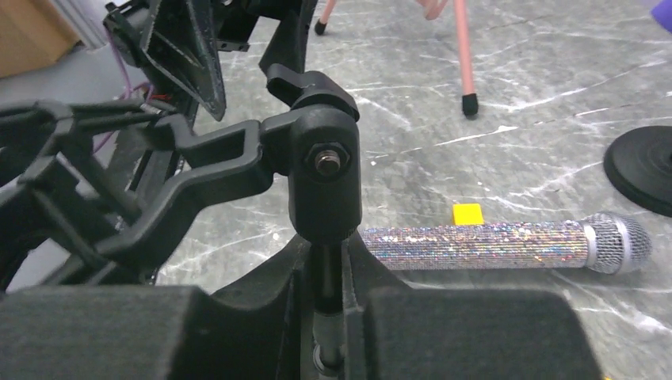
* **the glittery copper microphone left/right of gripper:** right
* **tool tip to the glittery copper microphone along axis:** 5.6 centimeters
